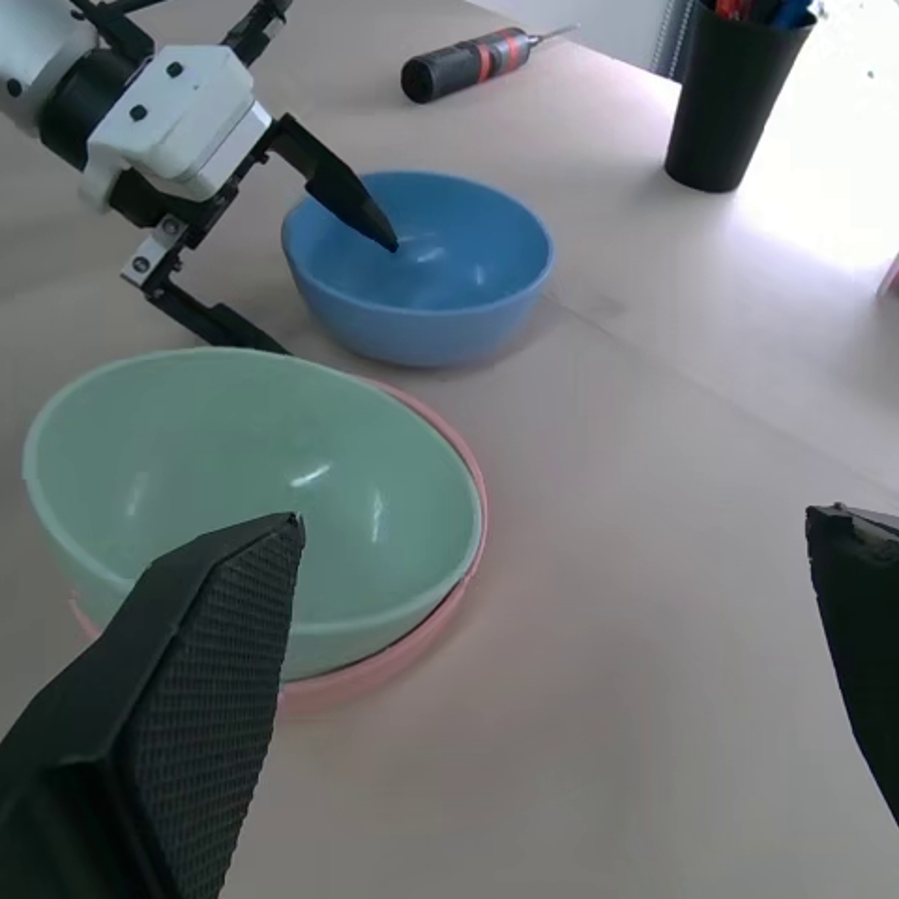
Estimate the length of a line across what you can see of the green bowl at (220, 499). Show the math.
Physical size ≈ 13.3 cm
Endpoints: (27, 444), (465, 569)
Size in the image = √((465 - 27)² + (569 - 444)²) = 455 px
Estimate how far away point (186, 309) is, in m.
0.322
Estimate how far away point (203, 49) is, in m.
0.266
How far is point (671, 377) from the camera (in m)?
0.391
